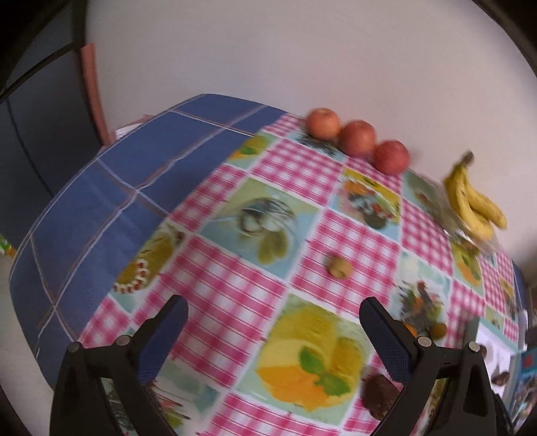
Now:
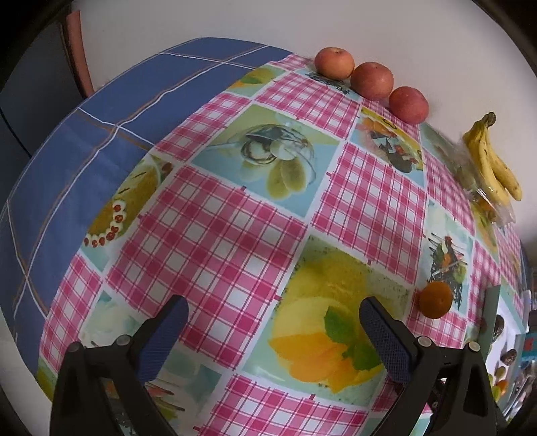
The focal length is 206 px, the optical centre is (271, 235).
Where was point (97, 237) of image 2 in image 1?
[125, 286]
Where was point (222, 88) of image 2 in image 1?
[223, 158]
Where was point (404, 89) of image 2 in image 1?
[386, 144]
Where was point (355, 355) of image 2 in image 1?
[325, 384]
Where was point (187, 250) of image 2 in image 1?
[196, 302]
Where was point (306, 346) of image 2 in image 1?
[284, 375]
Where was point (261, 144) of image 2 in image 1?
[254, 217]
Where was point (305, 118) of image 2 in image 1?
[291, 189]
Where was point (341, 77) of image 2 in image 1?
[328, 138]
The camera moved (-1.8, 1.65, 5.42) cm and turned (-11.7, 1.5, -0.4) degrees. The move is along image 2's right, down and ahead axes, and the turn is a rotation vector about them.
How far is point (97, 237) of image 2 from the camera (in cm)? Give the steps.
Match in image 1: (125, 286)
Lens distortion: too large to triangulate
Estimated depth ≈ 13.1 cm
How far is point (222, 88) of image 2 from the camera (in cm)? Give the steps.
Match in image 1: (223, 158)
Lens distortion: too large to triangulate
Estimated depth ≈ 22.2 cm
